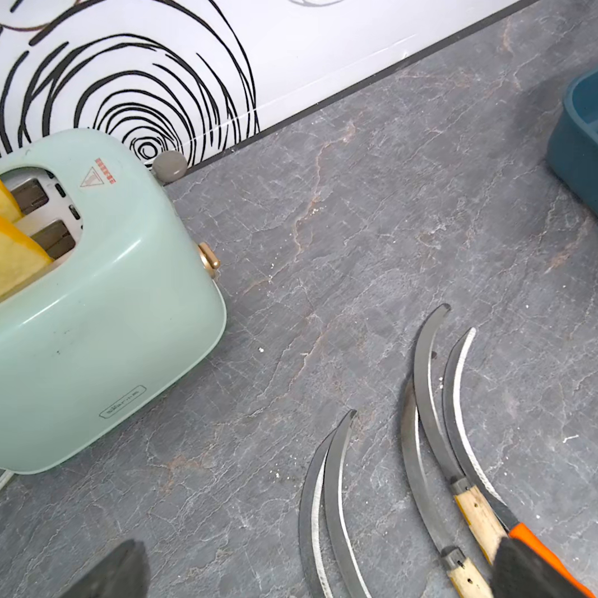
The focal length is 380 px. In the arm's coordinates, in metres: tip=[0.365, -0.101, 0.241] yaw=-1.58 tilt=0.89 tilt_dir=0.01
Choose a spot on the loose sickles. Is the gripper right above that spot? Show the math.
Loose sickles: at (424, 396)
Where the gripper would land: (327, 528)
Offset right in the picture ~ 0.090 m
Offset up in the picture ~ 0.102 m
Picture right, in the arm's axes = (cos(yaw), sin(yaw)) = (cos(-1.58), sin(-1.58)) = (-0.009, -1.000)
Picture up, in the arm's axes = (-sin(yaw), cos(yaw)) = (1.000, -0.009)
Move = offset right * picture right + offset up * picture up = 0.090 * (-0.009, -1.000) + 0.102 * (1.000, -0.009) = (0.101, -0.091) m
Target = tip + move = (0.365, -0.101) + (0.101, -0.091) = (0.466, -0.192) m
Distance to move = sqrt(0.101**2 + (-0.091)**2) = 0.136 m
Lined up (within 0.02 m)? 0.136 >= 0.02, so no
